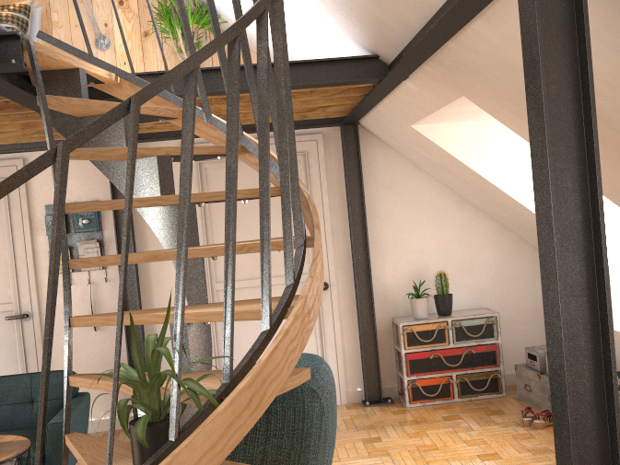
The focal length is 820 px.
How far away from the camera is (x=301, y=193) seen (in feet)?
11.8

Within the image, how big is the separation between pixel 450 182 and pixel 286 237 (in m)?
3.88

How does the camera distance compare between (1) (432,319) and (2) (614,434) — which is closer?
(2) (614,434)

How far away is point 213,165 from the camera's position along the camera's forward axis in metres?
6.81

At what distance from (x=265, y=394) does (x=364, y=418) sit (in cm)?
392

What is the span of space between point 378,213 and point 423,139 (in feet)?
4.11

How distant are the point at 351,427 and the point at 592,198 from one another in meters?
4.35

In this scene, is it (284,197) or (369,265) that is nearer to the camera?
(284,197)

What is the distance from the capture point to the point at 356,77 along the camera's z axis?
4563 millimetres

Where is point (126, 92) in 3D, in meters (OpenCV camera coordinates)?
(-0.98, -0.75, 4.38)

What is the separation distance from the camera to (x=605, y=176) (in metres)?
3.94

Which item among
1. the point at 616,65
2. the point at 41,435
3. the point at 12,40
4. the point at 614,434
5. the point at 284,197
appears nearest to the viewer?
the point at 614,434

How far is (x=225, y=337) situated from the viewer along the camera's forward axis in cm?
265

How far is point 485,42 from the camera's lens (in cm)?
333

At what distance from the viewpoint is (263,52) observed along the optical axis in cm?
292

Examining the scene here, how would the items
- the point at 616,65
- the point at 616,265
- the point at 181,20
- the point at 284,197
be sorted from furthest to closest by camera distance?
the point at 616,265, the point at 181,20, the point at 284,197, the point at 616,65

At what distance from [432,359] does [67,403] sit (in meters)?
3.89

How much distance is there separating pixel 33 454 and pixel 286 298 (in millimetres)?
2630

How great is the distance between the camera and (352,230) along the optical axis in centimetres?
678

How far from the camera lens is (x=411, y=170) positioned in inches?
273

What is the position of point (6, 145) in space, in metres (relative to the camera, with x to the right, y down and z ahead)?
(-2.43, -0.70, 6.63)

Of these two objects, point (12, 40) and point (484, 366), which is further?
point (484, 366)

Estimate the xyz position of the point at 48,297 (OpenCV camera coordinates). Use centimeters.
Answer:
(-73, 18, 231)
